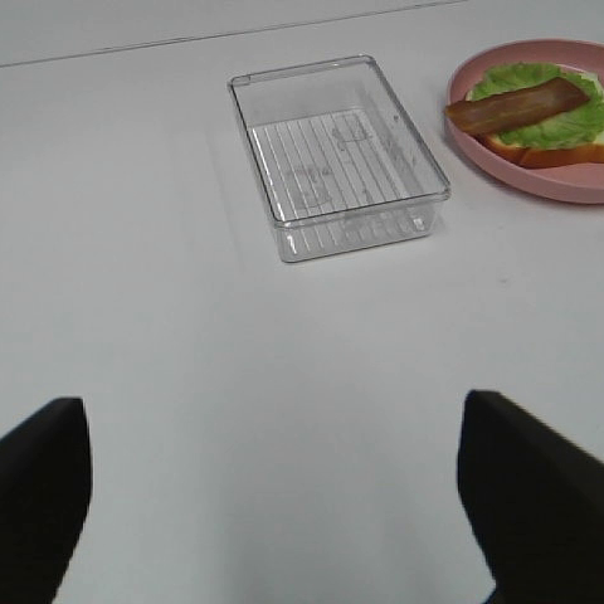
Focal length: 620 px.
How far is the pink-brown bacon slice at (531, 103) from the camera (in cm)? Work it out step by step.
Actual size ≈ 11.9 cm
Opposite edges: (453, 123), (581, 92)
Size in pixels = √((581 − 453)² + (123 − 92)²) = 132 px
Depth = focal length × actual size ÷ size in pixels = 620 × 11.9 ÷ 132 = 55.9 cm
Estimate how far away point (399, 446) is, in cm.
37.4
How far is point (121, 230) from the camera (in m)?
0.499
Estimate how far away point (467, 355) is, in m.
0.415
